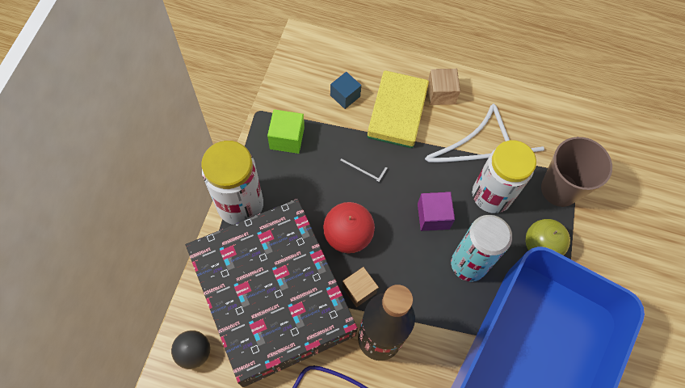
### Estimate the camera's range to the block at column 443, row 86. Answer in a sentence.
The z-distance from the camera to the block at column 443, row 86 is 97.7cm.

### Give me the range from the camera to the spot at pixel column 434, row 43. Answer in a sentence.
The distance between the lens and the spot at pixel column 434, row 43 is 218.1cm.

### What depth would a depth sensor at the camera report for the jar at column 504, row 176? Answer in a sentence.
The range from the camera to the jar at column 504, row 176 is 83.2cm.

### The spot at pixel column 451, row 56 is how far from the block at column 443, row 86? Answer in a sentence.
The segment joining the block at column 443, row 86 and the spot at pixel column 451, row 56 has a length of 124.1cm.

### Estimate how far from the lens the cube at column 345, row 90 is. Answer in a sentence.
From where the picture was taken, the cube at column 345, row 90 is about 97.8cm away.

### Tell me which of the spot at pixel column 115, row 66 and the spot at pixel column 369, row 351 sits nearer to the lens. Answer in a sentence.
Comparing the spot at pixel column 115, row 66 and the spot at pixel column 369, row 351, the smaller distance from the camera belongs to the spot at pixel column 369, row 351.

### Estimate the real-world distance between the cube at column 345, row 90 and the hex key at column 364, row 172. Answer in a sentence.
The distance from the cube at column 345, row 90 to the hex key at column 364, row 172 is 13.3cm.

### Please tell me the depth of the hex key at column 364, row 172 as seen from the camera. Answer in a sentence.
The z-distance from the camera to the hex key at column 364, row 172 is 95.6cm.

